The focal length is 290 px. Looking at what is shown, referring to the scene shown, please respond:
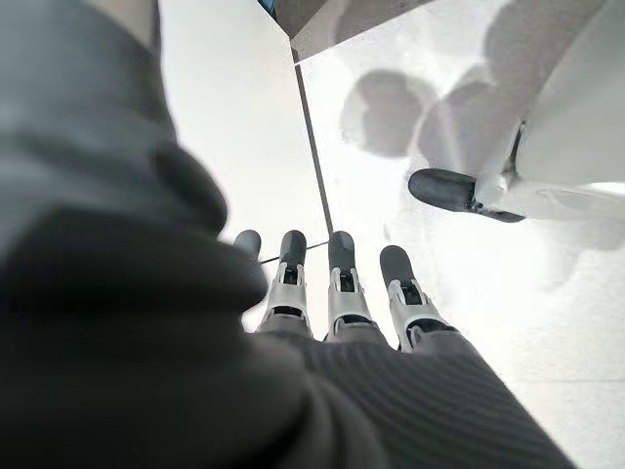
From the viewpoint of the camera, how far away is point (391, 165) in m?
0.491

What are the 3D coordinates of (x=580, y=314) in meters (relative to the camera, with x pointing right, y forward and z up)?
(0.428, 0.413, -0.109)

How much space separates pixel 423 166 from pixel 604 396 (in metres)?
0.431

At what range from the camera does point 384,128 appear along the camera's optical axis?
1.609ft

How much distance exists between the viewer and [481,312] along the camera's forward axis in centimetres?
45.8

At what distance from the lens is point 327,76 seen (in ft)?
1.686

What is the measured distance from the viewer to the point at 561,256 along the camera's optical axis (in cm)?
42.0

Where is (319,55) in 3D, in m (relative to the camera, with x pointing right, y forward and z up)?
(0.057, 0.517, 0.332)

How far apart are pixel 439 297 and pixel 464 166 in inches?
8.46

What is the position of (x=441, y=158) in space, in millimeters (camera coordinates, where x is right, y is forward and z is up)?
(248, 464, 130)

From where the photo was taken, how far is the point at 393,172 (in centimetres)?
49.2

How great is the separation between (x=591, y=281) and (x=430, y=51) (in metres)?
0.423

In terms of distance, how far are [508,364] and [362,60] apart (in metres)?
0.552

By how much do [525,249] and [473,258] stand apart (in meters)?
0.072

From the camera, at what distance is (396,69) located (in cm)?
47.8

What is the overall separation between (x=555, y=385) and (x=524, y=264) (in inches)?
7.39

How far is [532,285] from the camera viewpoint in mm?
433

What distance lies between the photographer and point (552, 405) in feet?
1.405
